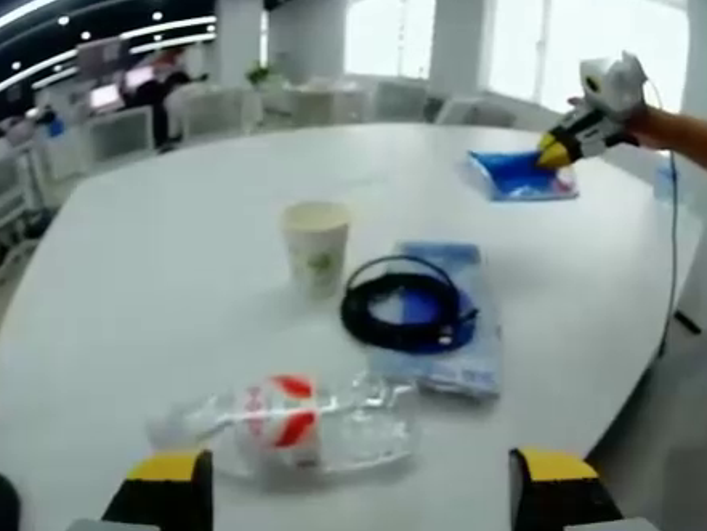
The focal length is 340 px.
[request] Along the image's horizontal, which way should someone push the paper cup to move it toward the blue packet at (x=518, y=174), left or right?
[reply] right
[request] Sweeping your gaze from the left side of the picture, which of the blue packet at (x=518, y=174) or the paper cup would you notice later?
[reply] the blue packet
